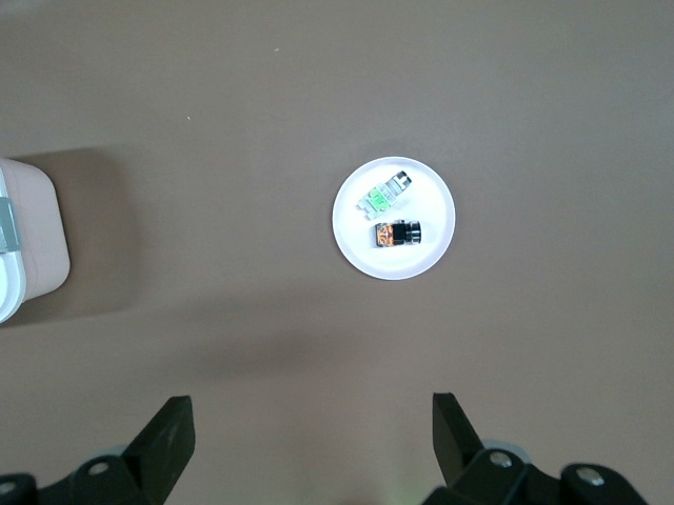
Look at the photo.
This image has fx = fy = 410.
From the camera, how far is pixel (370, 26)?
I'd estimate 599 millimetres.

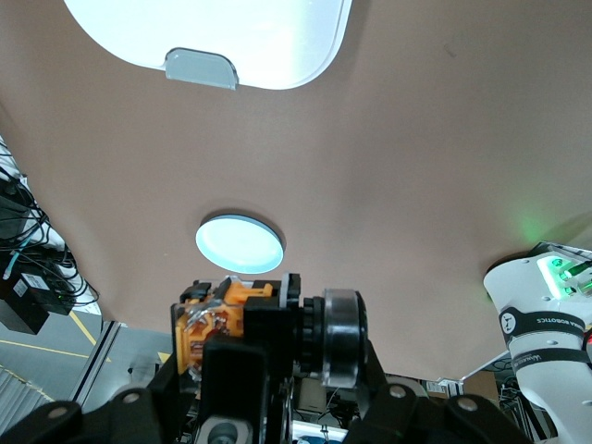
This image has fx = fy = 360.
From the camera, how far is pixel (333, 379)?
I'd estimate 126 millimetres.

